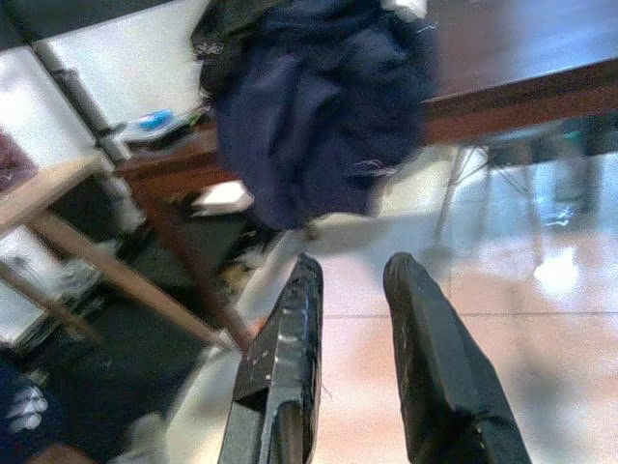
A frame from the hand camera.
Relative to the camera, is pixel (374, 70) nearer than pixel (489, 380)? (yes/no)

no

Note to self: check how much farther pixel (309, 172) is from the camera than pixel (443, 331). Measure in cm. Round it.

41 cm

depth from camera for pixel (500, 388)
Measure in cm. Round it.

7 cm

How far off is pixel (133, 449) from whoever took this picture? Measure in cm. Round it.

106 cm

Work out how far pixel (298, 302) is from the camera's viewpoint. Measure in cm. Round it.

8 cm

